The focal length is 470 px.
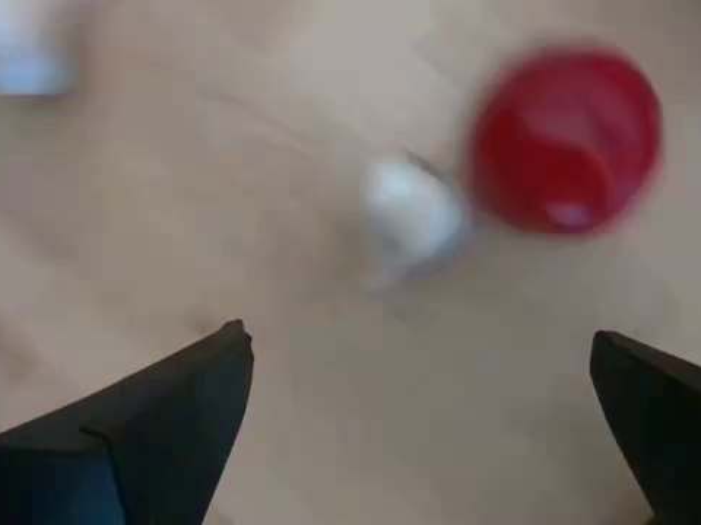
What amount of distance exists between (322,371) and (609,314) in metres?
0.137

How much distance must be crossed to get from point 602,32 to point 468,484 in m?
0.215

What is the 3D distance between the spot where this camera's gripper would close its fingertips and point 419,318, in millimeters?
113

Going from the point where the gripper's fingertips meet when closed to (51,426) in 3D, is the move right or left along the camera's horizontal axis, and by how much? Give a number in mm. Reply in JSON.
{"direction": "left", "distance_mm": 57}

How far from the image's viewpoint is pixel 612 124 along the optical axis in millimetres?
144

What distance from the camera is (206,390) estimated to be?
8.3 cm

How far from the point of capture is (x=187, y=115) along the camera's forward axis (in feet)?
0.728

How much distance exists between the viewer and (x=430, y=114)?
205 millimetres

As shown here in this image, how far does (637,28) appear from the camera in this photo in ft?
0.610

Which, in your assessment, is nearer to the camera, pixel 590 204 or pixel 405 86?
pixel 590 204

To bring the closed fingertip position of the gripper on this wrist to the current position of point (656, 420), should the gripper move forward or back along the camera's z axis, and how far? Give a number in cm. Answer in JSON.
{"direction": "back", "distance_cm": 2.6}

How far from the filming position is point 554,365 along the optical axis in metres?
0.213

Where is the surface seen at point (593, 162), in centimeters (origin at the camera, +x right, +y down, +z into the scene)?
(7.8, -3.2, 14.5)

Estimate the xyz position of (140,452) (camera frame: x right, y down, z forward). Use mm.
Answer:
(-28, 26, 66)

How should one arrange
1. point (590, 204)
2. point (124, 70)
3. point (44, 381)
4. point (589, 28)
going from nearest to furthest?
point (590, 204) → point (589, 28) → point (124, 70) → point (44, 381)

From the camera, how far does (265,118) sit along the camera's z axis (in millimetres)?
216

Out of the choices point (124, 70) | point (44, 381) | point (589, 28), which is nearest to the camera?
point (589, 28)

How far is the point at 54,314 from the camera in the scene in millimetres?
249

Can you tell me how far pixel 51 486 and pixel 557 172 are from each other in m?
0.149

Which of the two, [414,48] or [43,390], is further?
[43,390]

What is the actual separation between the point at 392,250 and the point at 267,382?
96 mm

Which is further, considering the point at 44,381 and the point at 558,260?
the point at 44,381

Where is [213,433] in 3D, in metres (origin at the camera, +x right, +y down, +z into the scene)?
(-0.025, 0.031, 0.087)

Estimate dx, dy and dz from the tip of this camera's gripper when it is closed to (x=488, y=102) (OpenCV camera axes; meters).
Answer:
(0.032, -0.078, 0.061)

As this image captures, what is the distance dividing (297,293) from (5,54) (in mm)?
148

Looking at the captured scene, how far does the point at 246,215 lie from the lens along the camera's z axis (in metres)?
0.225

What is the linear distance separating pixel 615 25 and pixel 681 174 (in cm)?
6.8
